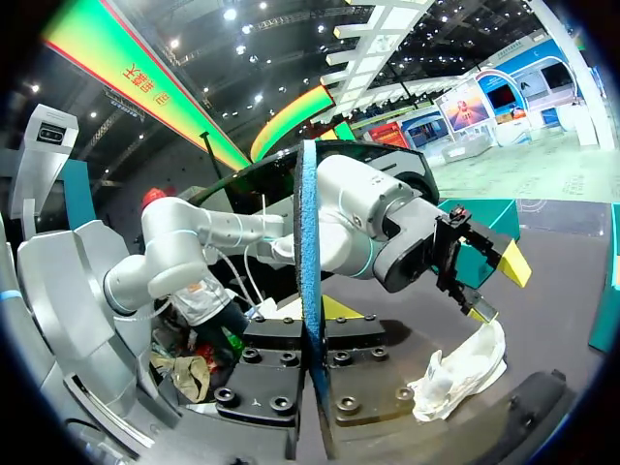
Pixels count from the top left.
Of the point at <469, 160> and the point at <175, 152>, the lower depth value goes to the point at <469, 160>.
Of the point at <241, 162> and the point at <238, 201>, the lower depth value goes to the point at <238, 201>.
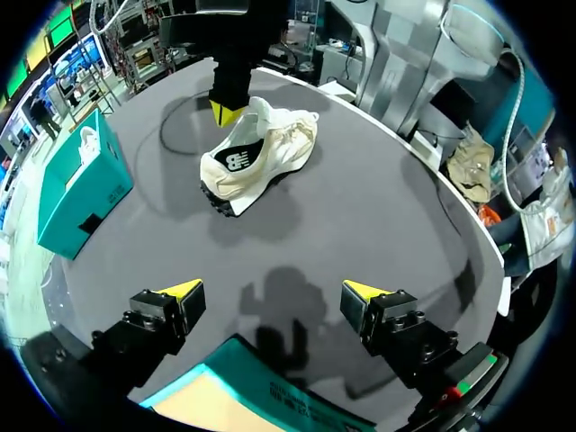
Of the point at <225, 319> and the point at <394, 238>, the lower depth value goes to the point at <225, 319>.
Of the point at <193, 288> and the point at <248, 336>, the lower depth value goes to the point at <193, 288>.
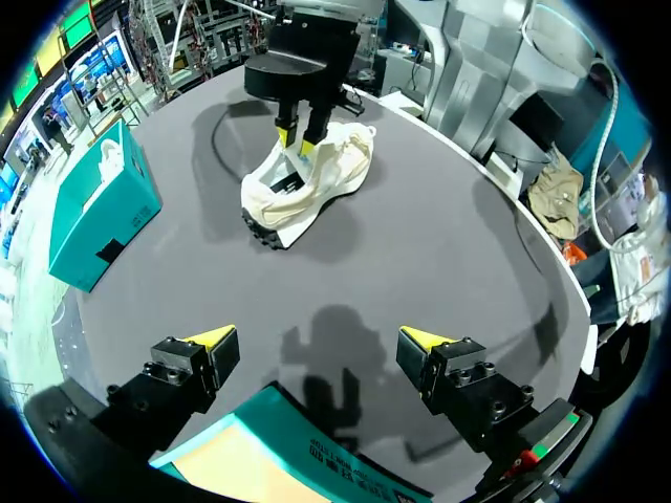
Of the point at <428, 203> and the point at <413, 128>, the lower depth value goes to the point at <428, 203>.
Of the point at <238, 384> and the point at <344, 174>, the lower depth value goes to the point at <238, 384>.
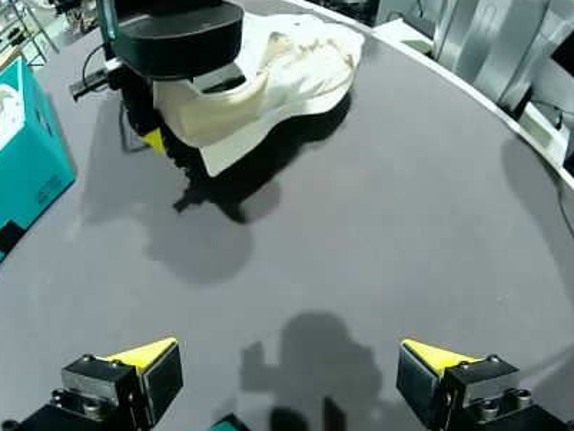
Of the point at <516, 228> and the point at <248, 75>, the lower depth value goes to the point at <248, 75>.
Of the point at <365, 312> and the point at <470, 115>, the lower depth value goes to the point at <365, 312>.
